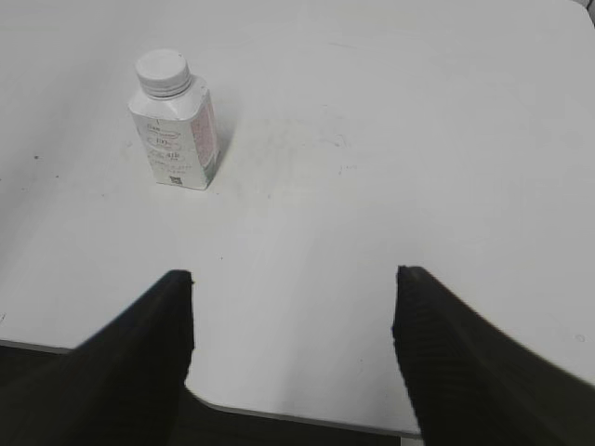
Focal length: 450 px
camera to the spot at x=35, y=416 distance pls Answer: Maybe 6.2 cm.
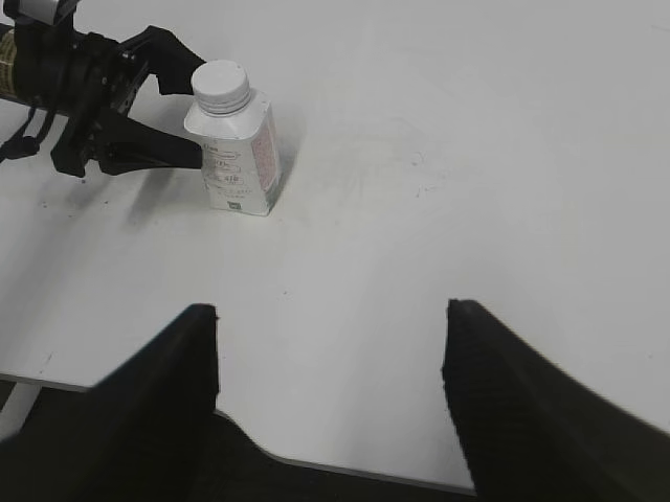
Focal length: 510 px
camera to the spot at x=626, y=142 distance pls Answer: Maybe 47.0 cm.
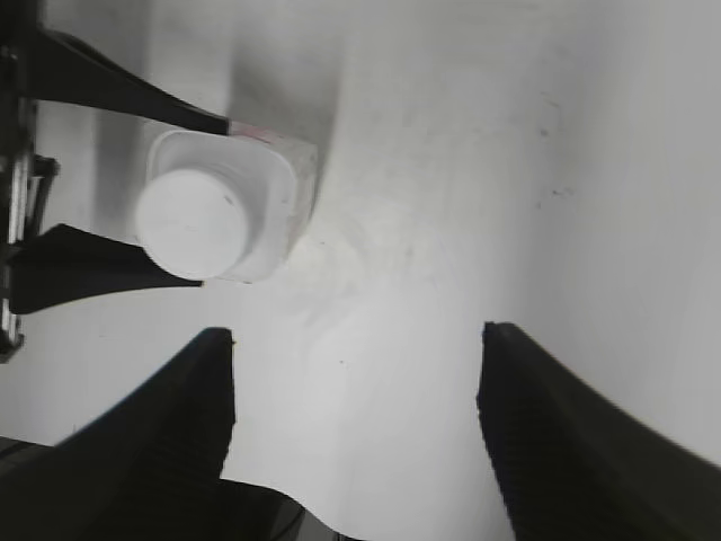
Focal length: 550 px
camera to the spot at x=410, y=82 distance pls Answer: Maybe 29.0 cm.
